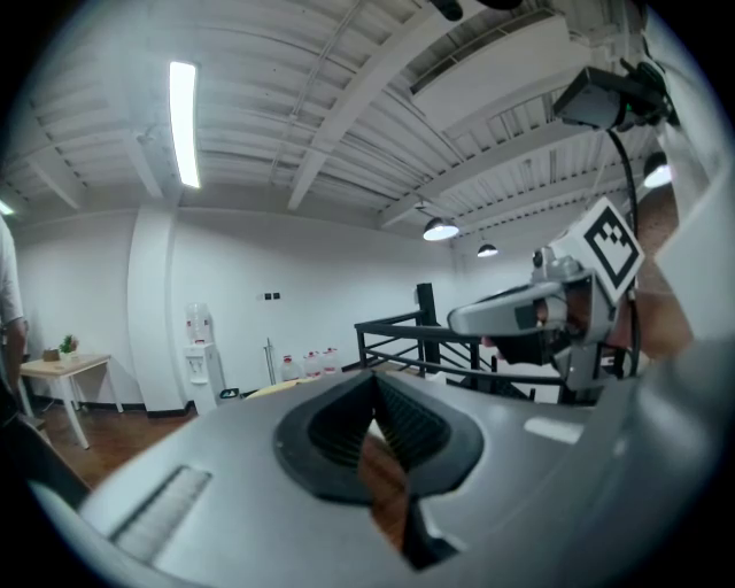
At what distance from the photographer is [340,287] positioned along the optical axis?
8.666 ft

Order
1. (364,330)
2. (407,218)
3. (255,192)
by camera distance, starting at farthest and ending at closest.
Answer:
(407,218) → (255,192) → (364,330)

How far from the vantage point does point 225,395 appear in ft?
4.416

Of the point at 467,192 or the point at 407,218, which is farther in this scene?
the point at 407,218

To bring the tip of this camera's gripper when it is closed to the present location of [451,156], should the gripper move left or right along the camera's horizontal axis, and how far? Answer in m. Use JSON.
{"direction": "right", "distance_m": 1.038}

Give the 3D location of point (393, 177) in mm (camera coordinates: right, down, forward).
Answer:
(339, -1638, 2110)

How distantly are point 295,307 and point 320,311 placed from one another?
0.369 metres

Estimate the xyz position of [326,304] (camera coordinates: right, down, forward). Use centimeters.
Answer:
(-61.5, 13.7, 247.8)

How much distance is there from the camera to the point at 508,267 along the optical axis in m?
4.050

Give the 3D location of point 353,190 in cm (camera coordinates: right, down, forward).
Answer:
(-23.3, -156.8, 232.6)

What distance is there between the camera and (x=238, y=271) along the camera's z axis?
1.798 metres

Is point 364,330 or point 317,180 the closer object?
point 364,330

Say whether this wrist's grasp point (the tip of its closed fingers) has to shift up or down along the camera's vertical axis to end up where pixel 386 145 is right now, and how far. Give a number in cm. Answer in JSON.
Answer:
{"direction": "up", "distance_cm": 171.6}

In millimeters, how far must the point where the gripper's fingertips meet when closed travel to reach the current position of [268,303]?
2282

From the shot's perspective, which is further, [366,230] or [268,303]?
[366,230]

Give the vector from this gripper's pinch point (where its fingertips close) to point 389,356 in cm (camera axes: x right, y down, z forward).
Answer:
(13.5, 36.1, 102.0)

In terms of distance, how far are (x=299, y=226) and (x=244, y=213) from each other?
2.530 ft

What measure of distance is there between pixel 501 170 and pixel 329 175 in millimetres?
2522

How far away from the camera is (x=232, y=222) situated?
1750mm

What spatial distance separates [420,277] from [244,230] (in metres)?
3.504

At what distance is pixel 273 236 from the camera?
6.817 feet

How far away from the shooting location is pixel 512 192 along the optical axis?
2374 millimetres

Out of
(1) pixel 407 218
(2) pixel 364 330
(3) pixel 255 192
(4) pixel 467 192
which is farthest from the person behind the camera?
(1) pixel 407 218

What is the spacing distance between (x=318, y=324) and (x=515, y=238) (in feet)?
17.624

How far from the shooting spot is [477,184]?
7.480ft

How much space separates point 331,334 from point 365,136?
8.263 ft

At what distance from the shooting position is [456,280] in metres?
5.099
